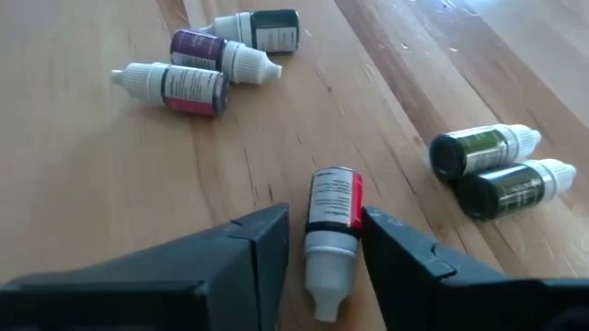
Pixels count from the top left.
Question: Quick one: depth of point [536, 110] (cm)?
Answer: It's about 14.8 cm away.

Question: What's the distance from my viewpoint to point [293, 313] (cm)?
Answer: Looks like 9.1 cm.

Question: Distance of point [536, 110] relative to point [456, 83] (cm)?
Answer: roughly 4.2 cm

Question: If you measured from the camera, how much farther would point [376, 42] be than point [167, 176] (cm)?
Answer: It's 5.0 cm farther away.

